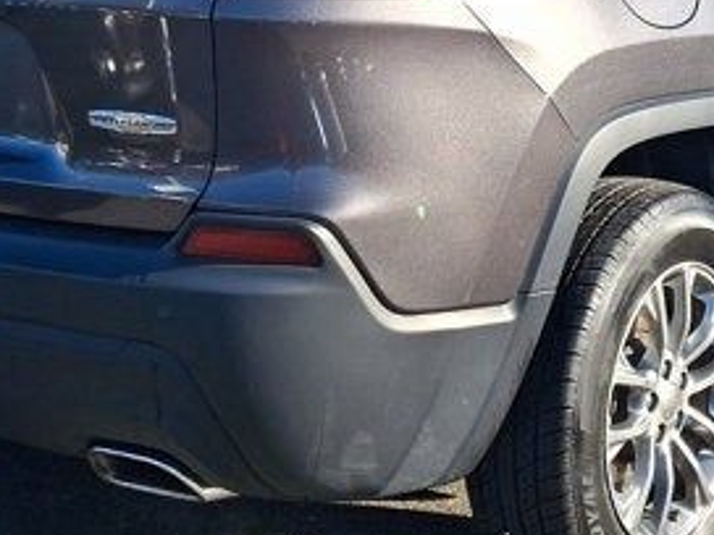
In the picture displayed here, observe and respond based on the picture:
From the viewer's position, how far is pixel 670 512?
11.8 feet

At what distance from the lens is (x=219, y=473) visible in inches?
120

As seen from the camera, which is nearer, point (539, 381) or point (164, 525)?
point (539, 381)

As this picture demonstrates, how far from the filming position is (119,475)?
10.3 ft

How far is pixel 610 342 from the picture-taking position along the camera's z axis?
331 cm

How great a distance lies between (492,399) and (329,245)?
471 mm

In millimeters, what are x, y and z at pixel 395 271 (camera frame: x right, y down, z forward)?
(62, 6, 2929)

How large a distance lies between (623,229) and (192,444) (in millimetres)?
903

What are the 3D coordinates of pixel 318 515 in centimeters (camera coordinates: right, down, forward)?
(-8, 56, 412)

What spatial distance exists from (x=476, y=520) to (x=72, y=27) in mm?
1199

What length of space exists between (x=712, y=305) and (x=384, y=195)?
3.42 feet

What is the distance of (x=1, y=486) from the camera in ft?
14.1

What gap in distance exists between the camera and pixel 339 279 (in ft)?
9.42

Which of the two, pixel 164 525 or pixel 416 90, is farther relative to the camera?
pixel 164 525

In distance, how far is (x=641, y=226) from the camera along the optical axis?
335 centimetres

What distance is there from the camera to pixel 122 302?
9.57 ft

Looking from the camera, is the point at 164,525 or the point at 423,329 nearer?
the point at 423,329

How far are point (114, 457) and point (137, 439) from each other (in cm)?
8

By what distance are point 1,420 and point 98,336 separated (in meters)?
0.33

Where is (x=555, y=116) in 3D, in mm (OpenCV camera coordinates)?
(346, -263, 3134)

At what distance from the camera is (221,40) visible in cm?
288
